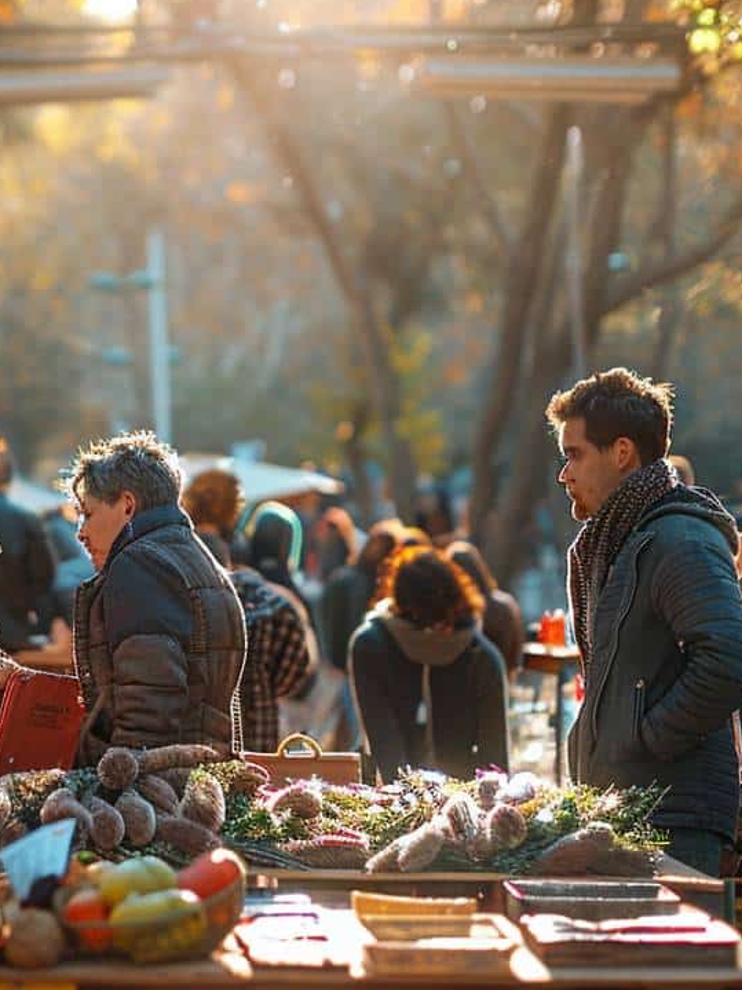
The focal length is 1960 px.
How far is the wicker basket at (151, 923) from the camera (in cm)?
387.5
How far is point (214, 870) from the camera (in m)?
4.00
